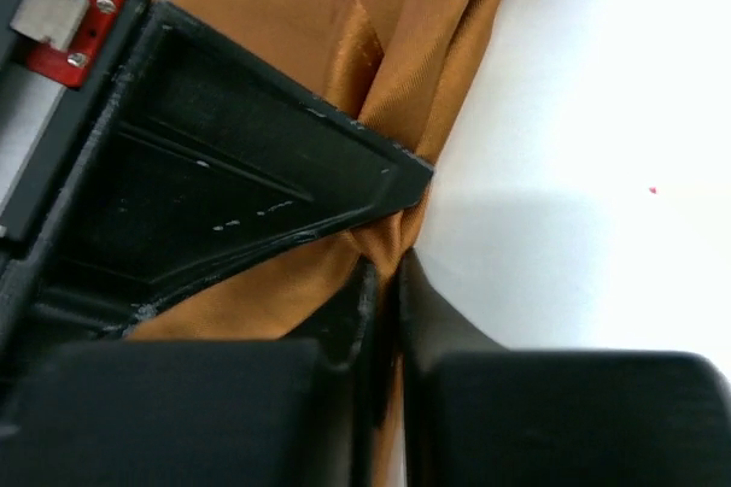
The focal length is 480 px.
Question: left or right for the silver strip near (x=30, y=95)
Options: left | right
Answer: left

